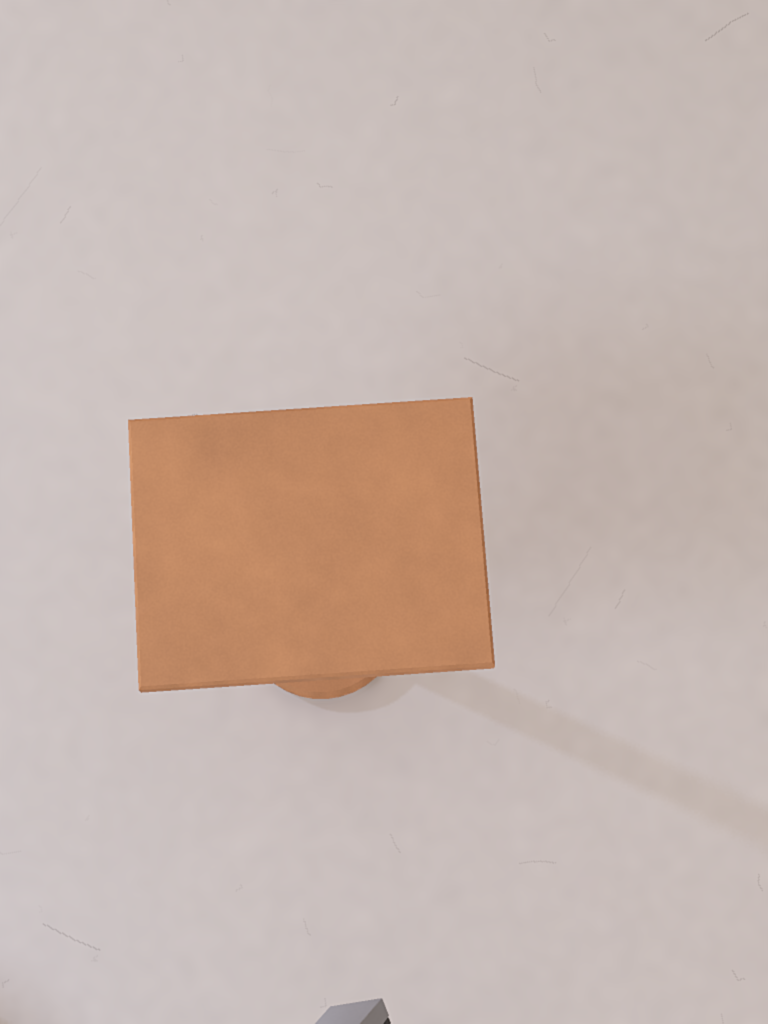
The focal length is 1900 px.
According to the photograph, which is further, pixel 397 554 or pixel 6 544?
pixel 6 544

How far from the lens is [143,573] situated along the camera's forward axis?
0.61 metres

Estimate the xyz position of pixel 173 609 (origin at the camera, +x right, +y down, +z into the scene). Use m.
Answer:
(-0.067, 0.031, 0.609)

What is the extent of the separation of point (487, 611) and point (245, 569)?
0.259 ft

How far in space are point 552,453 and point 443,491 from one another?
6.47 inches

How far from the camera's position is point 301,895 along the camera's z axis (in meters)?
0.73

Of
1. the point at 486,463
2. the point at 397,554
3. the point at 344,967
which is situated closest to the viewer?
the point at 397,554

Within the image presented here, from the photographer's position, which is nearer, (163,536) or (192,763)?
(163,536)

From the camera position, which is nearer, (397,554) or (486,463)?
(397,554)

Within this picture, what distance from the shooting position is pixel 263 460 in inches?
24.43

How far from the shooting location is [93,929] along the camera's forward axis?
2.392 feet

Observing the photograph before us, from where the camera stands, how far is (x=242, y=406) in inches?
30.65

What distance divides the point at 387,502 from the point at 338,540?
2.0 centimetres

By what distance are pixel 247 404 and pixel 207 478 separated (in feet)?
0.53

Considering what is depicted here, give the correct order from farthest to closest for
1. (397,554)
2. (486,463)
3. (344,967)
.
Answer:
(486,463) > (344,967) > (397,554)

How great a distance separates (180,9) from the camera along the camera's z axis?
0.82 m

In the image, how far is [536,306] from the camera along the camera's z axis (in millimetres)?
789

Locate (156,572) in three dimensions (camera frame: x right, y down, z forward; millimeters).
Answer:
(-73, 19, 612)

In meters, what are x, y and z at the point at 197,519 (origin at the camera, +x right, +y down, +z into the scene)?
(-0.060, 0.002, 0.616)

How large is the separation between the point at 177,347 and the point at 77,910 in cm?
23.0

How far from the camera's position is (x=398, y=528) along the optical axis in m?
0.61

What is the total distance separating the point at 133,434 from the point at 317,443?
60 mm

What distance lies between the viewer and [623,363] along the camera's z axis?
2.569ft
